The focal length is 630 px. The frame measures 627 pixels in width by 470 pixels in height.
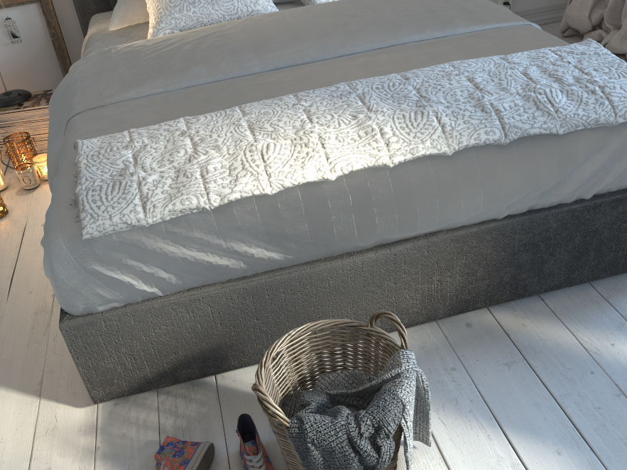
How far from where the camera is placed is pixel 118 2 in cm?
264

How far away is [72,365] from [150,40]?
120cm

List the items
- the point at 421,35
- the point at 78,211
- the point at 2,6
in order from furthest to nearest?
the point at 2,6 → the point at 421,35 → the point at 78,211

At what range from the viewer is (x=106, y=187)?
1392mm

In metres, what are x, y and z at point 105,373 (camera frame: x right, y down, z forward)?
(-0.52, 0.34, 1.55)

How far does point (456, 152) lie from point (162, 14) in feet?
4.71

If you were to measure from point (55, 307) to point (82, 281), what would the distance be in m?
0.68

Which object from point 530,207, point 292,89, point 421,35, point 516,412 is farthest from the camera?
point 421,35

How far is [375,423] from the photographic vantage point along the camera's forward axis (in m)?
1.14

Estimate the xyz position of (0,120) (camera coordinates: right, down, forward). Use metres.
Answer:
(-1.44, -0.53, 2.86)

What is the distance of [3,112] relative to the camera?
2823 millimetres

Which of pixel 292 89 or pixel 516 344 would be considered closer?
pixel 516 344

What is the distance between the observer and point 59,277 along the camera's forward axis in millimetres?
1385

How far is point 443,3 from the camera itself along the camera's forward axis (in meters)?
2.26

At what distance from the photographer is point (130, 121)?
179 cm

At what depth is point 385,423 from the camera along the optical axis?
3.73ft

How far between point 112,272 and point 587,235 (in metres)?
1.22

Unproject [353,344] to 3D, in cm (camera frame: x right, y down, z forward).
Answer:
(9, 25, 141)

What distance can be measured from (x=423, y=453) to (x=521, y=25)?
4.78 feet

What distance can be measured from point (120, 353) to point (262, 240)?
1.51 feet

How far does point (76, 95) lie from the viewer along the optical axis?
6.68ft

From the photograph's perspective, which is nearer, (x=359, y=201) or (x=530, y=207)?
(x=359, y=201)
